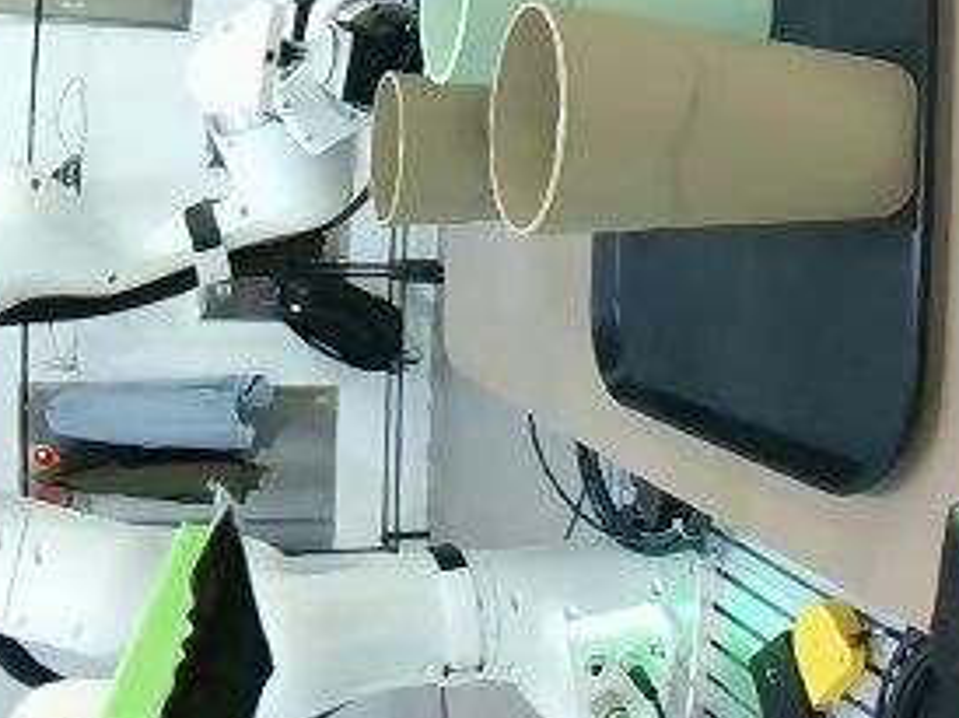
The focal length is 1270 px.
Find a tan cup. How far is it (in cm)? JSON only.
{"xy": [628, 120], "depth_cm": 43.2}
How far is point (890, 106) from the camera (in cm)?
48.5
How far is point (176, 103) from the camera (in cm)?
413.2
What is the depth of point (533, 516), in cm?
352.1
